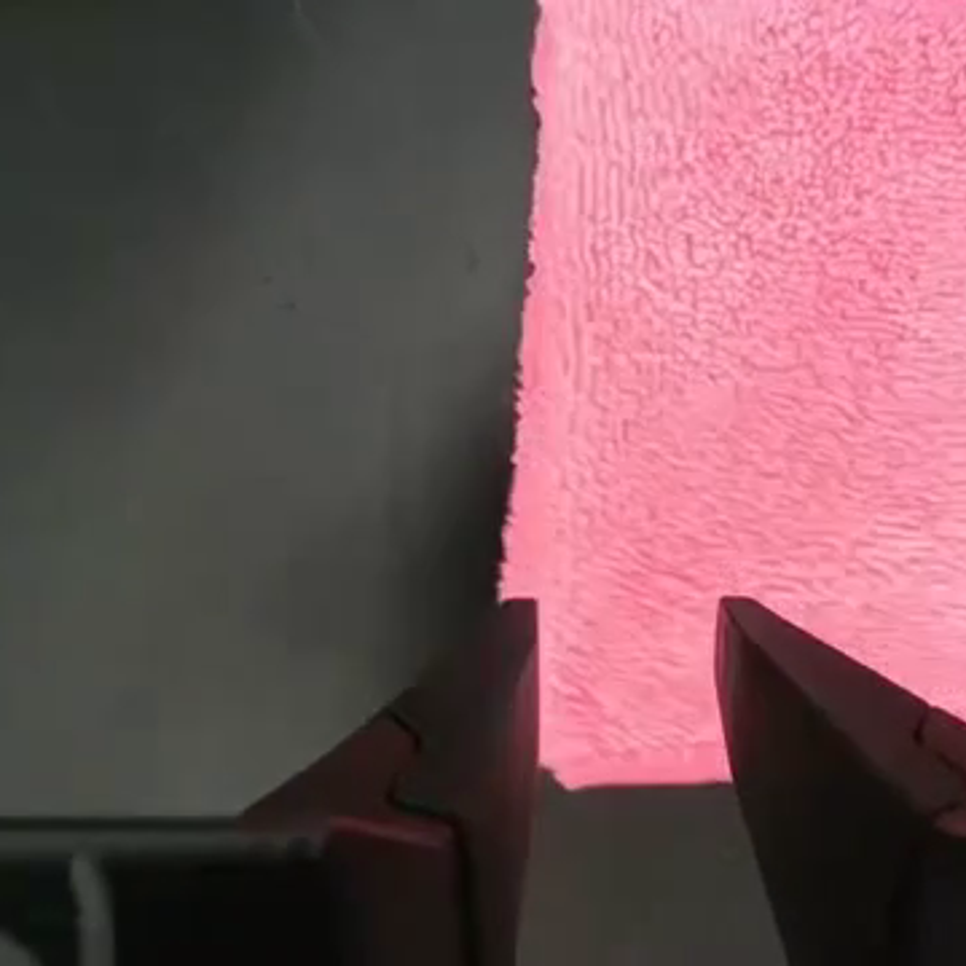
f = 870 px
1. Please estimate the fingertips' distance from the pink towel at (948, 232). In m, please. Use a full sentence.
Distance from the claw tips to the pink towel at (948, 232) is estimated at 0.118 meters.
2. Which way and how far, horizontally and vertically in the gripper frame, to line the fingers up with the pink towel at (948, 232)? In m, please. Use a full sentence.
To center the pink towel at (948, 232) on the tool axis, the gripper moves 0.069 meters to the right and 0.045 meters up.
